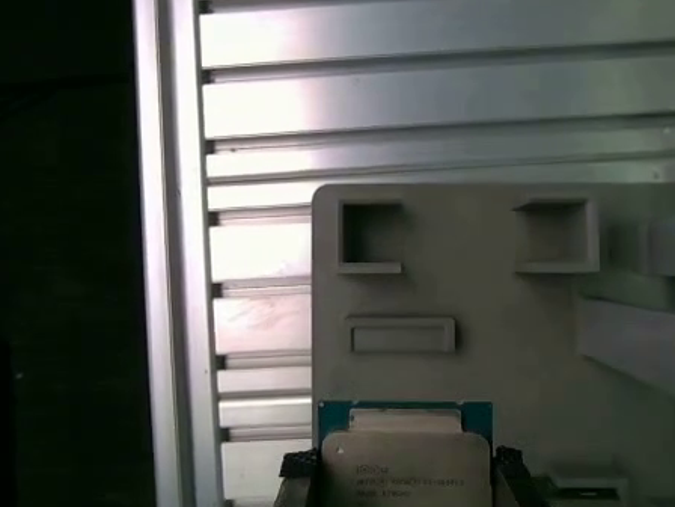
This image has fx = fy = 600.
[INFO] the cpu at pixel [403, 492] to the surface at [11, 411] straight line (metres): 1.28
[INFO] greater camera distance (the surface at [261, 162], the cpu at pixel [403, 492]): surface at [261, 162]
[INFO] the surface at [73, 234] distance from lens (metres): 1.21
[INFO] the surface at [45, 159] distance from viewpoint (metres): 1.22
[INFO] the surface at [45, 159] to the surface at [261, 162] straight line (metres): 1.04
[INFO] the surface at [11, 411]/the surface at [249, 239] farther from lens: surface at [11, 411]
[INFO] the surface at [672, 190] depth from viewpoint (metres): 0.31
